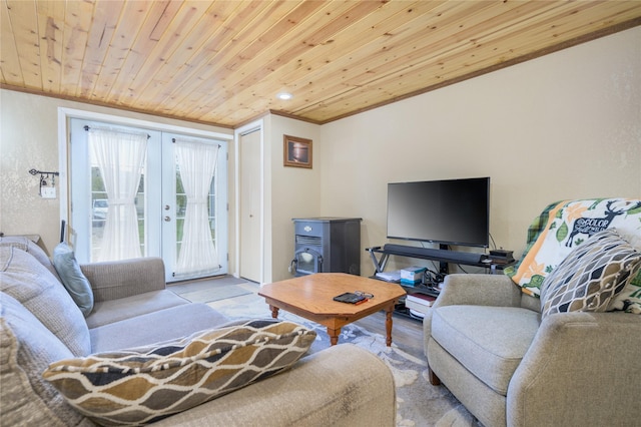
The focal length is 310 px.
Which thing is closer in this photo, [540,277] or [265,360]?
[265,360]

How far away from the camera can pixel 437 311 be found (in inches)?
67.8

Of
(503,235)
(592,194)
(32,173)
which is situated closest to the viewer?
(592,194)

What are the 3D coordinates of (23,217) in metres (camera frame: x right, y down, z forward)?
(-2.98, 0.04, 3.06)

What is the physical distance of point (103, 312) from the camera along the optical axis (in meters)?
1.83

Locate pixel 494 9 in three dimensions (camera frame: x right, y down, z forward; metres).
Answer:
(1.03, -1.21, 1.81)

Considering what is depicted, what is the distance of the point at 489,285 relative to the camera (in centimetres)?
182

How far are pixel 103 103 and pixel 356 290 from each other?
11.4 feet

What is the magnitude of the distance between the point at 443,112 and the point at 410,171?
0.65m

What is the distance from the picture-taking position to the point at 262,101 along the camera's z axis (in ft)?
11.3

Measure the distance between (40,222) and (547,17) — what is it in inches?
184

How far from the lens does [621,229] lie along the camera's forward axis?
1529 mm

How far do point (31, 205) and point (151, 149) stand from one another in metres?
1.33

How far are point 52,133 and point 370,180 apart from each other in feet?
11.3

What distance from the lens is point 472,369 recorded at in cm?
135

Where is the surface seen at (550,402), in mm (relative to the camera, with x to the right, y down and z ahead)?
(846, 695, 1123)

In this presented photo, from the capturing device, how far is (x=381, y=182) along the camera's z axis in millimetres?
3504

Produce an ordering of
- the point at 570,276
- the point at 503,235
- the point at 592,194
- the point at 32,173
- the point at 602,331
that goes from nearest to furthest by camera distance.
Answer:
the point at 602,331 → the point at 570,276 → the point at 592,194 → the point at 503,235 → the point at 32,173

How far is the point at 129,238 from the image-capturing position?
3725 mm

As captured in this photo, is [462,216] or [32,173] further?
[32,173]

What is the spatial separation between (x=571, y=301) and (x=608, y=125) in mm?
1601

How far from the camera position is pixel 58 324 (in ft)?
3.55

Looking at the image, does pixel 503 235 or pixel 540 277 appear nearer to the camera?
pixel 540 277
